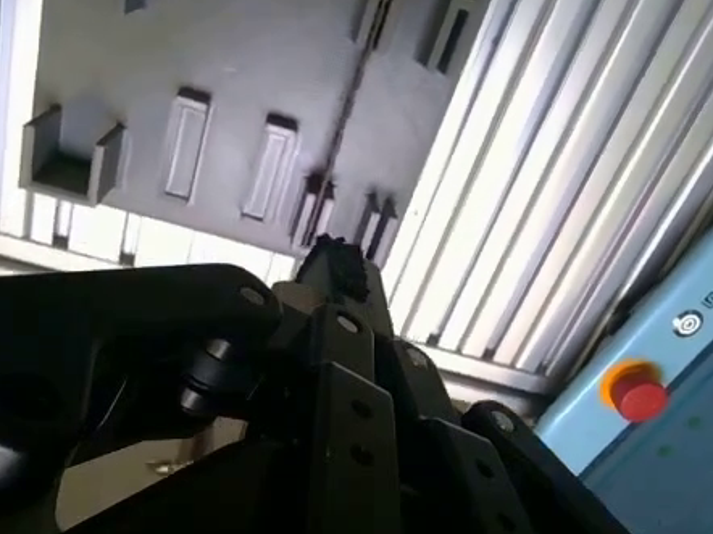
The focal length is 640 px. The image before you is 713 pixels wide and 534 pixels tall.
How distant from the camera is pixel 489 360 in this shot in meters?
0.43

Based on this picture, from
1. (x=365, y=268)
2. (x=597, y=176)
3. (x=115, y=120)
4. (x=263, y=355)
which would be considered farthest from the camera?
(x=597, y=176)

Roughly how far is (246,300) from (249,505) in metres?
0.04

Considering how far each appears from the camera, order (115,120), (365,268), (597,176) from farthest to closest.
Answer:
(597,176) → (115,120) → (365,268)

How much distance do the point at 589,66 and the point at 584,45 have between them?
0.037 ft

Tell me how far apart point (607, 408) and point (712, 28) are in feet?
0.72

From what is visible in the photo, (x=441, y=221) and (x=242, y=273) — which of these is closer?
(x=242, y=273)

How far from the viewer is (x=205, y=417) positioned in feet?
0.34

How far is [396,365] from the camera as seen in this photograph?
119 millimetres

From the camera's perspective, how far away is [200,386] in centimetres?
10.2

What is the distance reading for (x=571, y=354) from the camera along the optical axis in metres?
0.43

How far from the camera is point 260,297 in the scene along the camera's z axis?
0.360 feet

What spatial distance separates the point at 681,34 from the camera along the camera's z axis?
13.46 inches

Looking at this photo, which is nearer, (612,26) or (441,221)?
(612,26)

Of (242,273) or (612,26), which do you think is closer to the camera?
(242,273)

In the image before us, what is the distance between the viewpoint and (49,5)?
1.009ft

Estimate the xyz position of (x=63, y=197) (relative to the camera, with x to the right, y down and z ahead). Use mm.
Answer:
(-145, -34, 311)

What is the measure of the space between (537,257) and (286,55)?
189 millimetres

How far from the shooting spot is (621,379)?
1.253 ft

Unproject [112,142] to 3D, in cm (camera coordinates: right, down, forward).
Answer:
(-12.2, -6.2, 31.5)

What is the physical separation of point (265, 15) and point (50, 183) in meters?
0.13

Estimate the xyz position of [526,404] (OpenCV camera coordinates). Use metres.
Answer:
(0.118, 0.096, 0.445)

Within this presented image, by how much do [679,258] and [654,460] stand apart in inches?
5.37
